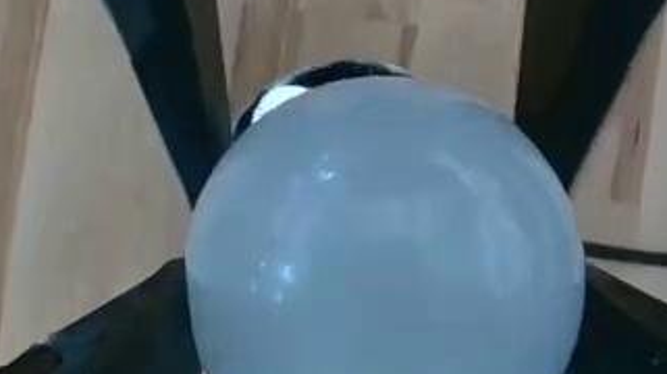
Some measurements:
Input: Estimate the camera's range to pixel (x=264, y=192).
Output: 3 in
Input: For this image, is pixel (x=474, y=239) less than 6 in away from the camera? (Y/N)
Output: Y
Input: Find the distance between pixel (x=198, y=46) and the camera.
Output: 4 in
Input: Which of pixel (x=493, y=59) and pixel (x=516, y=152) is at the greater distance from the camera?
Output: pixel (x=493, y=59)
